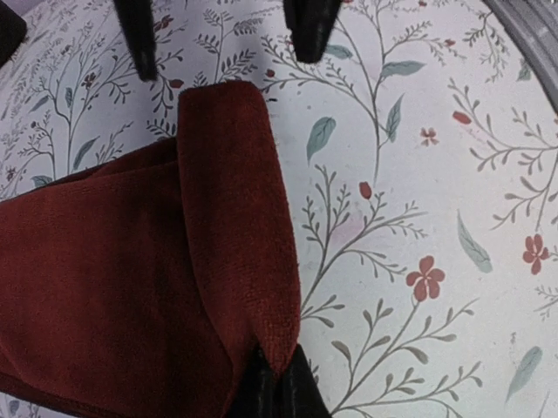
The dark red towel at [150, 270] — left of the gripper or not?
yes
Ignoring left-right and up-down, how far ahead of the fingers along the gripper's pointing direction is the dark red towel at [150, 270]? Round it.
Looks like 4 cm.
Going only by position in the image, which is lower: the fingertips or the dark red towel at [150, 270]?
In the image, the fingertips appear lower than the dark red towel at [150, 270].
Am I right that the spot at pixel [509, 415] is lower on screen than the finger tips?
Yes.
